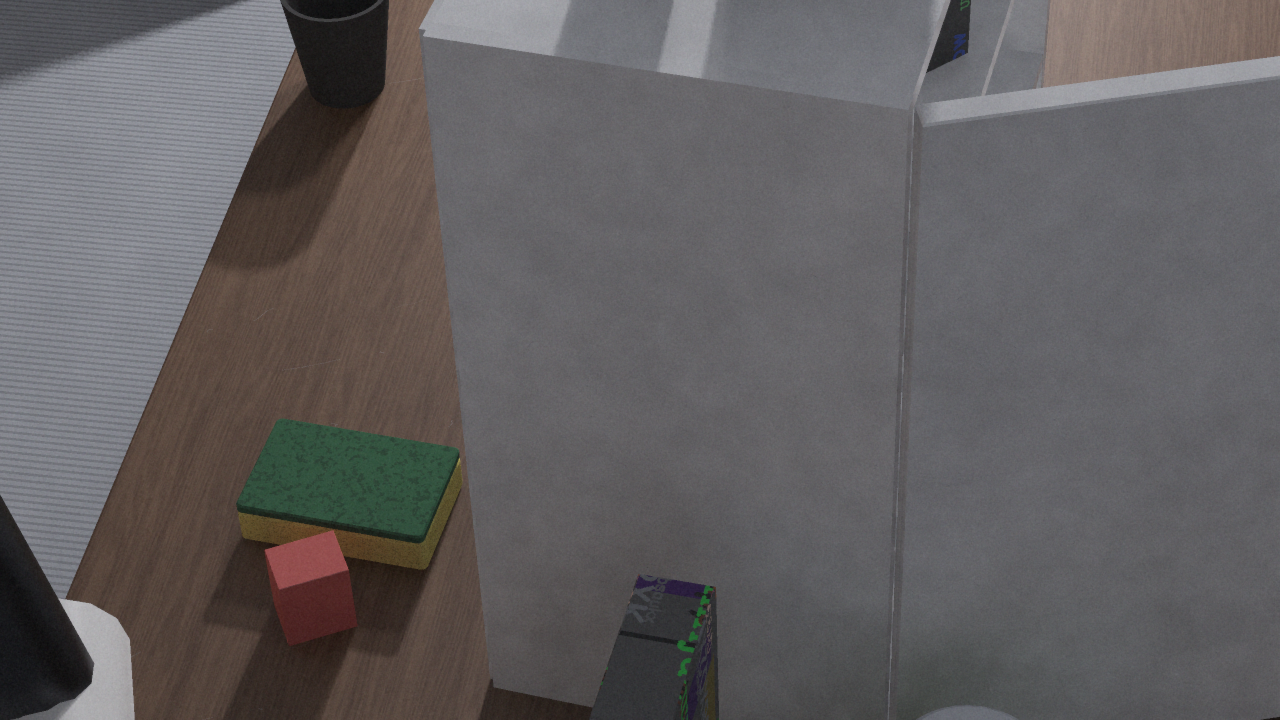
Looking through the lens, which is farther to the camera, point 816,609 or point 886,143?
point 816,609

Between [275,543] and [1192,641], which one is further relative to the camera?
[275,543]

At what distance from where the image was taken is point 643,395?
1291 mm

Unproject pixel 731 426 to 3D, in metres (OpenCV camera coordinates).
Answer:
(0.041, 0.030, 1.289)

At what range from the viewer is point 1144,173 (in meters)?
1.166

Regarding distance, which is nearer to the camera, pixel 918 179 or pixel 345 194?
pixel 918 179

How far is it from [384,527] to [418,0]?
0.501 meters

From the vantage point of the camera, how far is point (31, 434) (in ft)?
8.855

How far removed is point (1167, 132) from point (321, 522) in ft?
1.847

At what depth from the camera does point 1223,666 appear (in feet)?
4.599

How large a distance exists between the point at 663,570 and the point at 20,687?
1.007 ft

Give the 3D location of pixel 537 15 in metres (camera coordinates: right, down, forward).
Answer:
(-0.043, -0.143, 1.188)

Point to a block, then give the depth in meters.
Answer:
(311,588), 1.474 meters

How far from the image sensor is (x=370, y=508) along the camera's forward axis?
1.529 metres

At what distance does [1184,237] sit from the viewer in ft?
3.920

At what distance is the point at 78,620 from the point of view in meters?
1.332

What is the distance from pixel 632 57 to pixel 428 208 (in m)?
0.595

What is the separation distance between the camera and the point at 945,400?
1239 mm
